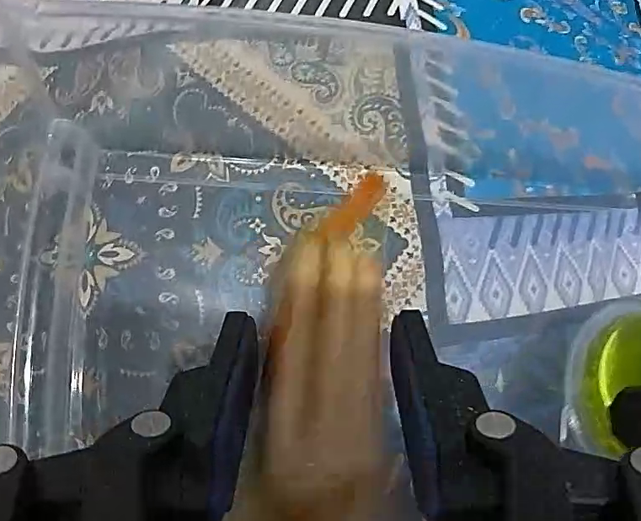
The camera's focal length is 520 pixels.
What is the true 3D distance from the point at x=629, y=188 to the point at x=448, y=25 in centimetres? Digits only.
11.4
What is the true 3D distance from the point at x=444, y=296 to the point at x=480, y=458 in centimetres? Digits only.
11.1
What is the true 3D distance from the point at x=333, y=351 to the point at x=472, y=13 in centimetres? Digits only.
18.3
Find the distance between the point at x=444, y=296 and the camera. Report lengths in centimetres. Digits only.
18.2
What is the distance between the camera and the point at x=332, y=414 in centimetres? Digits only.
9.1
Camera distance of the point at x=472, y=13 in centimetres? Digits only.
20.8
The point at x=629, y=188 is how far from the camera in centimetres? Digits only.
21.1
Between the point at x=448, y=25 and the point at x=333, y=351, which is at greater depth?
point at x=448, y=25
